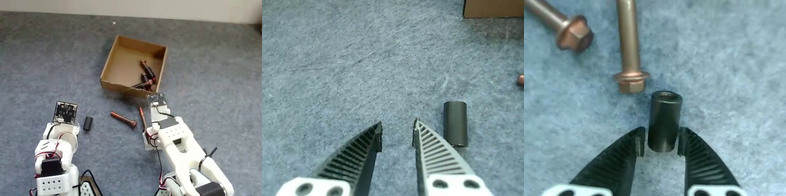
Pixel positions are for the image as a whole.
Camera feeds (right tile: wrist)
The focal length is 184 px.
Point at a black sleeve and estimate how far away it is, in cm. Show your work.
Position in the image: (665, 118)
Edge pixels: (662, 152), (667, 90)
Apparent size = √((667 - 662)² + (152 - 90)²) = 62 px
True size ≈ 3.7 cm
Distance from the camera = focal length · true size / apparent size = 184 · 3.7 / 62 = 11.0 cm
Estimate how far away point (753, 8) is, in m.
0.10
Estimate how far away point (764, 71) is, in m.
0.11
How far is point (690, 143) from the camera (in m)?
0.10
